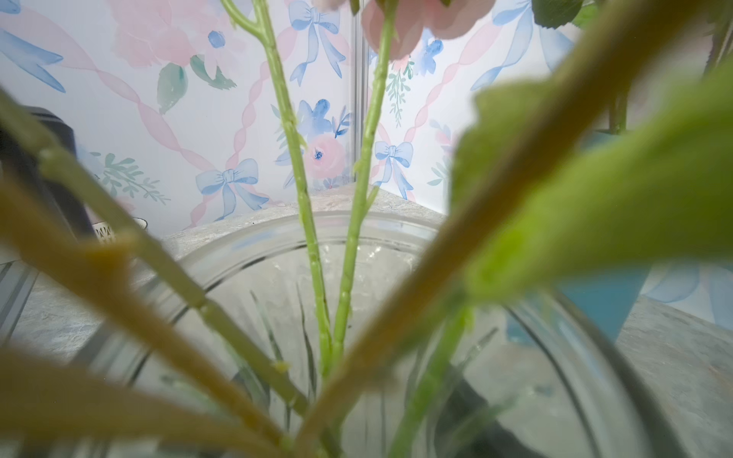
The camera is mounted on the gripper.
- Which of the spot at <387, 188> or the spot at <443, 366> is the shorter distance from the camera?
- The spot at <443, 366> sits closer.
- Could you estimate how far the spot at <58, 31> is from the camera? Answer in inches.
- Estimated at 15.2 inches.
- Determine whether the spot at <189, 153> is positioned at a distance of less than 44 inches from the camera. Reply YES or NO.
- YES
- What depth does the camera see the spot at <229, 436> at? Answer in inches.
- I'd say 2.5 inches.
- Estimate the extra distance from the camera to the spot at <87, 43> compared with the spot at <621, 313>. Answer in inches.
- My estimate is 6.1 inches.
- Quick check: how far is the spot at <229, 436> from the spot at <387, 188>? Answer in inches.
- Roughly 29.0 inches.
- Tell me the distance between the spot at <443, 366> and the spot at <189, 153>. Answer in inches.
- They're about 23.4 inches apart.
